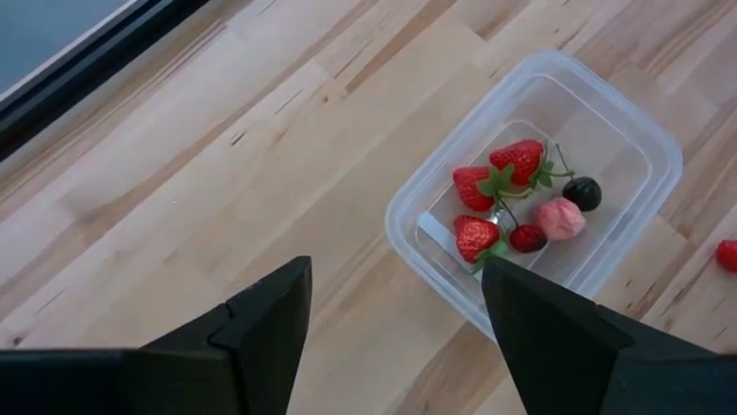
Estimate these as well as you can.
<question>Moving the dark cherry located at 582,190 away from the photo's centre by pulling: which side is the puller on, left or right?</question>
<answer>Right</answer>
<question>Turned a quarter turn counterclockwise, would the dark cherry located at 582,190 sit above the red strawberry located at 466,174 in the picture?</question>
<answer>Yes</answer>
